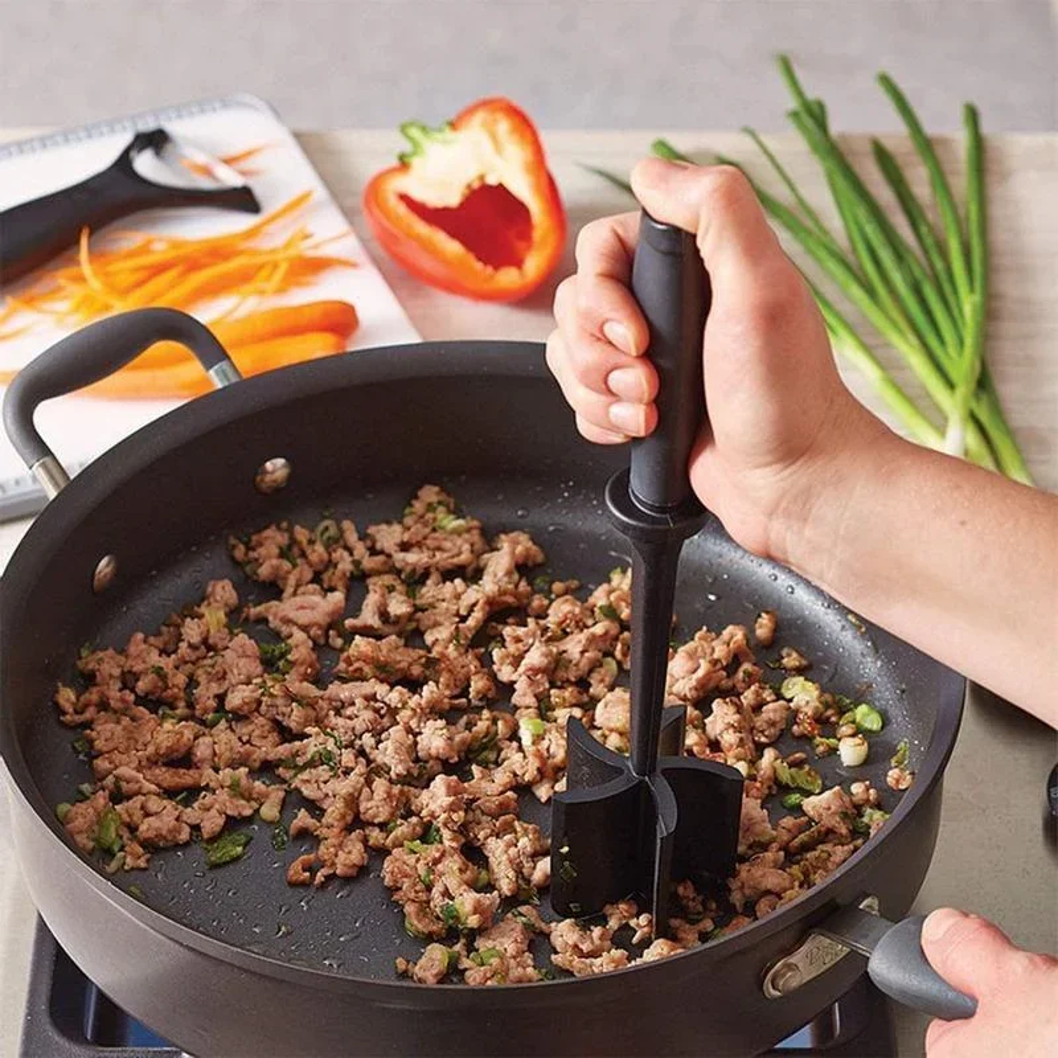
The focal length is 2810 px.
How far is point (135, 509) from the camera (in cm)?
91.2
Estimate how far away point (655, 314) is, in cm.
71.3
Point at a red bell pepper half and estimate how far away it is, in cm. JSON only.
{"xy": [472, 204], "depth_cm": 109.7}
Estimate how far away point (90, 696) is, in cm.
87.9
